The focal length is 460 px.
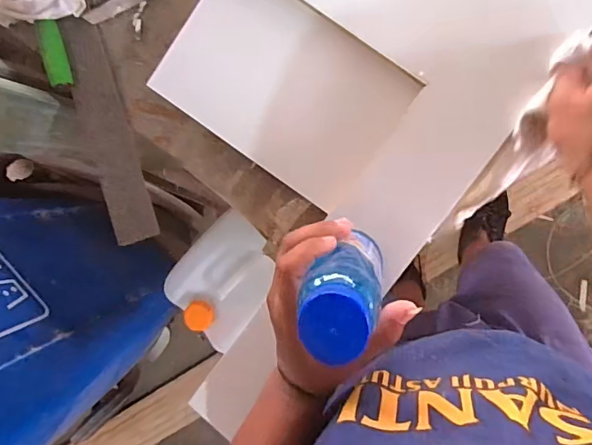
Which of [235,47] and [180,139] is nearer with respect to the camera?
[235,47]

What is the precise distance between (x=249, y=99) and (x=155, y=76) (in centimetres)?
10.9

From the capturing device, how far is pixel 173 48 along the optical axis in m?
0.49

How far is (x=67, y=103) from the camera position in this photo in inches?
22.65

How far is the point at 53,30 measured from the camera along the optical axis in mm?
523

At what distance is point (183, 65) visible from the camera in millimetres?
486

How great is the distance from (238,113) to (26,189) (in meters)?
1.13

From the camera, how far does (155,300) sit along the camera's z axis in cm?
120.1

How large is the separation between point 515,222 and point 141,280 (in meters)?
0.95

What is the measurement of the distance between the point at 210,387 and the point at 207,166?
237mm

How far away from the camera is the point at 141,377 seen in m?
1.42

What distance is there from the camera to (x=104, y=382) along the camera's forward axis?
1.11 meters

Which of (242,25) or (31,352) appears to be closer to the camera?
(242,25)

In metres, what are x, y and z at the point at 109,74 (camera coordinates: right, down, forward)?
(-0.220, -0.174, 0.524)

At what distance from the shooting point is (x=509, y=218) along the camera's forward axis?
1201 mm

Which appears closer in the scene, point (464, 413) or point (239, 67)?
point (464, 413)

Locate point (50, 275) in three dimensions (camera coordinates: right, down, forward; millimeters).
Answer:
(-488, 102, 927)

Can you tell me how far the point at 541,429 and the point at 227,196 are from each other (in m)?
0.35

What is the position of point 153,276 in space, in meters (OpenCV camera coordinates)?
(-0.363, 0.132, 1.189)

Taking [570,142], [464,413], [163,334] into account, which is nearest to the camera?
[464,413]

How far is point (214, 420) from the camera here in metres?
0.51

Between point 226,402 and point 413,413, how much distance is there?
245 mm

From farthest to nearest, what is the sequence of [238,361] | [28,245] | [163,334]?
[163,334]
[28,245]
[238,361]
